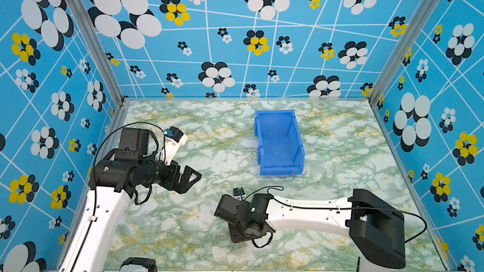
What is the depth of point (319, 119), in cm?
114.9
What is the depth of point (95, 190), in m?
0.477
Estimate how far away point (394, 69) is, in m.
1.091
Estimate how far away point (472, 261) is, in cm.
75.6
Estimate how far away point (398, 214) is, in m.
0.489
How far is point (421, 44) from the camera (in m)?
0.950
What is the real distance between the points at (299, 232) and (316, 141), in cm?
38.1
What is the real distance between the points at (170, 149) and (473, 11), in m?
0.924
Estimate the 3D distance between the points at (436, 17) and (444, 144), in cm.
42.1
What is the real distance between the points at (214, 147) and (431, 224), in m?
0.804
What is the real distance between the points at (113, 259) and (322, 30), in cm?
106.0
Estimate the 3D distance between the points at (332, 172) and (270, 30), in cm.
58.4
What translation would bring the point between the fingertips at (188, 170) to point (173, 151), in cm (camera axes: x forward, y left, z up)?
-8.3, 2.4, 6.1
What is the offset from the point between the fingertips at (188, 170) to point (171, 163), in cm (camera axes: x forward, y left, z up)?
-10.0, 2.4, 3.4
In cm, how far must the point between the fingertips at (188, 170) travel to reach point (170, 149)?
11.1
